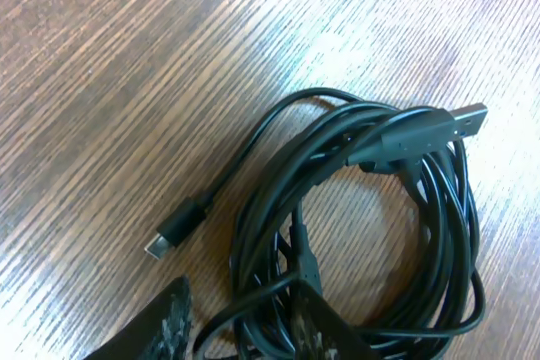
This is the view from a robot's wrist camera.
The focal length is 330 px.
If the two objects switched spots, which would shift left in the camera's view, the flat plug at (458,119) or the small plug at (167,240)?

the flat plug

Would you be wrong to say the flat plug at (458,119) is in neither the centre nor the left of the picture?

no

If the gripper's lateral error is its position minus the coil at (364,220)'s, with leftward positive in the camera view, is that error positive or negative?

positive

Dragging the small plug at (167,240) to the right in the image: away from the centre or toward the centre?

toward the centre

